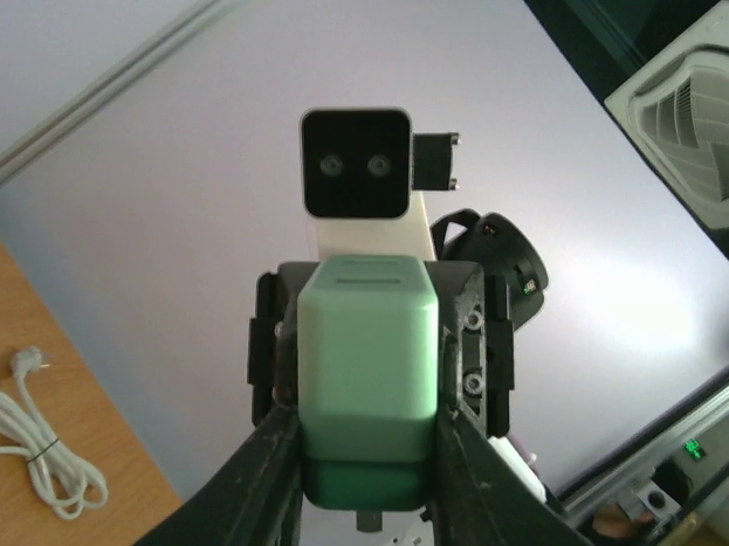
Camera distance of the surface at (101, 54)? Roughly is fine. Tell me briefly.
The surface at (101, 54) appears at a camera distance of 72 cm.

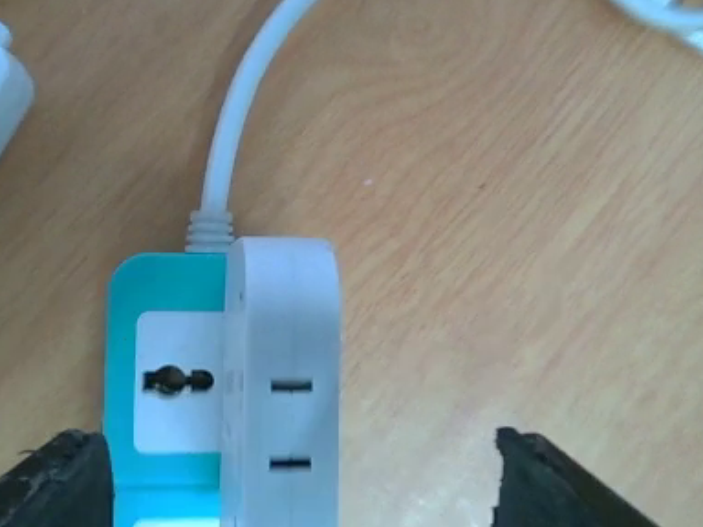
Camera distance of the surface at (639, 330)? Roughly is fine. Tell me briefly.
The surface at (639, 330) appears at a camera distance of 23 cm.

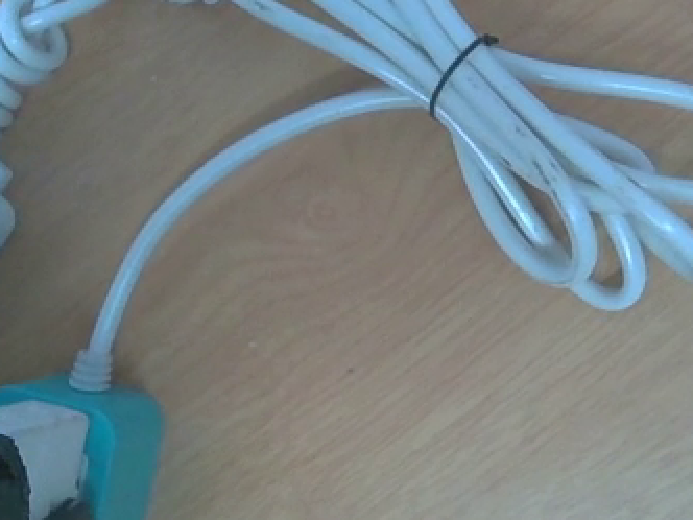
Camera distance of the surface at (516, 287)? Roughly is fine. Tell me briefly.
The surface at (516, 287) appears at a camera distance of 26 cm.

